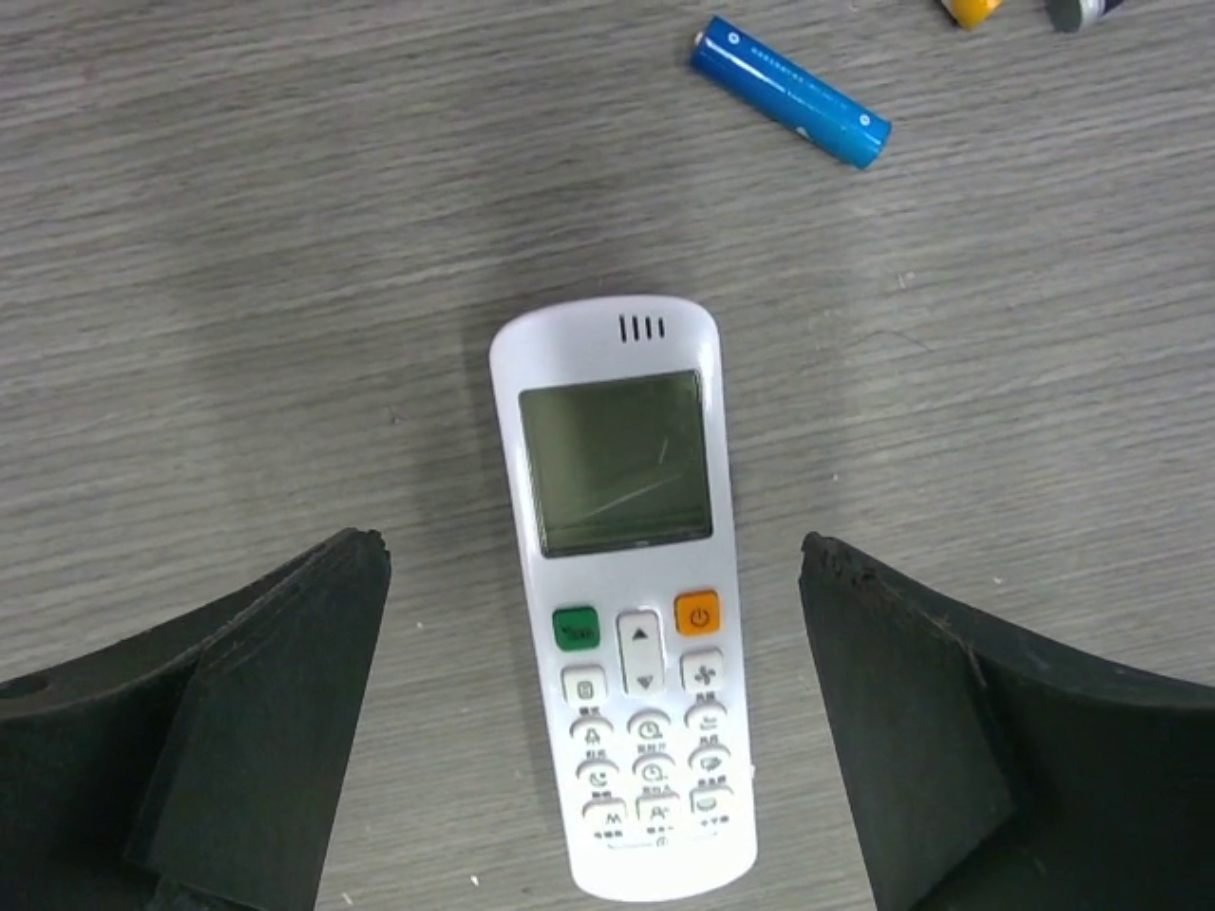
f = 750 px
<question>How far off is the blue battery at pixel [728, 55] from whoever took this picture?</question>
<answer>5.7 in.</answer>
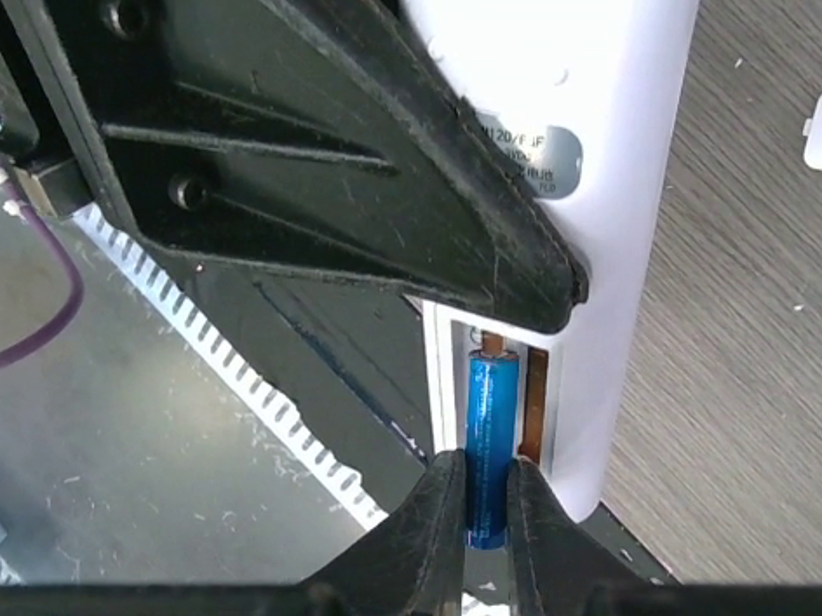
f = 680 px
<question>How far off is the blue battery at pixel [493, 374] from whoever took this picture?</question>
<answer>5.2 in.</answer>
